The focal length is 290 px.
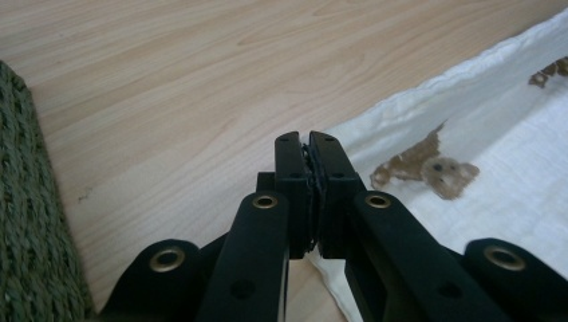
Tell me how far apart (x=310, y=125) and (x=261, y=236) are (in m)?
0.147

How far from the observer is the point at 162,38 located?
0.780ft

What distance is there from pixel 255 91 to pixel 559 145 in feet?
0.726

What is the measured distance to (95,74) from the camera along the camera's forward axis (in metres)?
0.216

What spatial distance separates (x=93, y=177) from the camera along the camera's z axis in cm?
17.8

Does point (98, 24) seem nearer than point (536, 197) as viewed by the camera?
No

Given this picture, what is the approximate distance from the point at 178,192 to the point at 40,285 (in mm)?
74

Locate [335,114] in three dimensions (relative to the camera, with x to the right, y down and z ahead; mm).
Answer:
(37, -33, 209)

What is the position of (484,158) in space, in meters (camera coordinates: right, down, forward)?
(0.137, -0.002, 0.198)

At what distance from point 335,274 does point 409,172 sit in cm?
8.3

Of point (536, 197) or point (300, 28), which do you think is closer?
point (536, 197)

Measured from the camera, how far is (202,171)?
0.602 ft

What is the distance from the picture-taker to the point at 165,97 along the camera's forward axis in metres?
0.209

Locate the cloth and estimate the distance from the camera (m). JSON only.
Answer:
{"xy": [484, 128], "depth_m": 0.210}

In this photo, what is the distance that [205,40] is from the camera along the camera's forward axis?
0.238m

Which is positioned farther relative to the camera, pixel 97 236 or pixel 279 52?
pixel 279 52

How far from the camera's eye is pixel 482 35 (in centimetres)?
26.0

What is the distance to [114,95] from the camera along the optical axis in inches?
8.19
